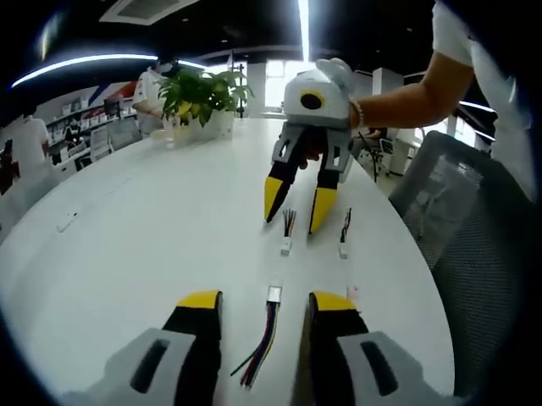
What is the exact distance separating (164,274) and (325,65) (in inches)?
10.83

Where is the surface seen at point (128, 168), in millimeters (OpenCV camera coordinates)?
(-423, -122, 408)

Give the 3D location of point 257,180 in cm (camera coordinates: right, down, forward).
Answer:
(-2.0, -5.1, 31.6)

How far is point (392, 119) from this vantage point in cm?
22.1

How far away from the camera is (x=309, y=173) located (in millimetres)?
355

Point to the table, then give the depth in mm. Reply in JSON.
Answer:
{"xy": [152, 211], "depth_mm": 226}

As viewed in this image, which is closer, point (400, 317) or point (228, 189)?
point (400, 317)

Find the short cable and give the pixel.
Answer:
(288, 233)

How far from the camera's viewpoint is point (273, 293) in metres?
0.13

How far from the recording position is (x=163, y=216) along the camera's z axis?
8.47 inches

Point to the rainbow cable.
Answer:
(260, 347)

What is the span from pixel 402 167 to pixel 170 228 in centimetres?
400.6

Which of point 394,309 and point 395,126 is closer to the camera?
point 394,309

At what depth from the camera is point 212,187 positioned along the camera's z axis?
0.29m

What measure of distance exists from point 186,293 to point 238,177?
0.790ft

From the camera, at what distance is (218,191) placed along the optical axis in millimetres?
278

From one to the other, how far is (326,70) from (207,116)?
1.746 ft

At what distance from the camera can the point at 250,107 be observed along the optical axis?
4.53 meters

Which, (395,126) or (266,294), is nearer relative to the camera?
(266,294)

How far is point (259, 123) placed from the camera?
1.14 meters
